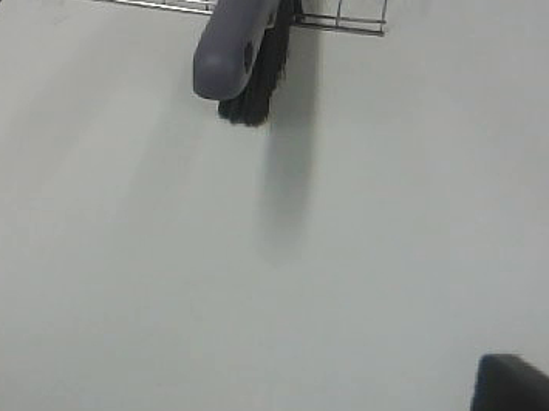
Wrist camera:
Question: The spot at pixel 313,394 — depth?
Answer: 40.1 cm.

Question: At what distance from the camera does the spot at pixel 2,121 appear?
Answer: 53.3 cm.

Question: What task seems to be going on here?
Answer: It isn't clear from this photo alone, though it may involve handling the bristled tool near the top.

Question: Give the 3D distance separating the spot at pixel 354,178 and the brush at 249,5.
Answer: 14.8 cm.

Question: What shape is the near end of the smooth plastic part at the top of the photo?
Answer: It is rounded and blunt.

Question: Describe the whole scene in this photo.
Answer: A plain, pale surface fills most of the view. At the top, a grey object with dark bristles rests by some thin metal wirework, casting soft shadows. A blurry dark shape pokes in at the bottom right corner.

